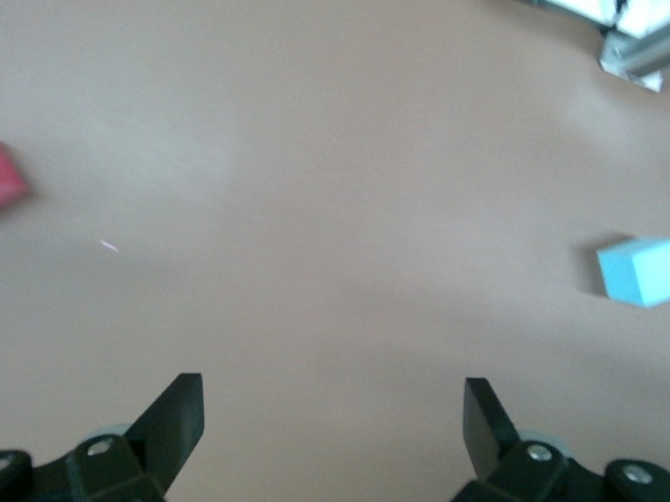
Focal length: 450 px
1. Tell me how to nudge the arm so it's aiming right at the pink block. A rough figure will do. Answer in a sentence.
Lining up the fingers on the pink block means moving them 34 centimetres left and 8 centimetres up.
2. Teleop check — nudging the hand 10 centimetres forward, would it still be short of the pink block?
Yep
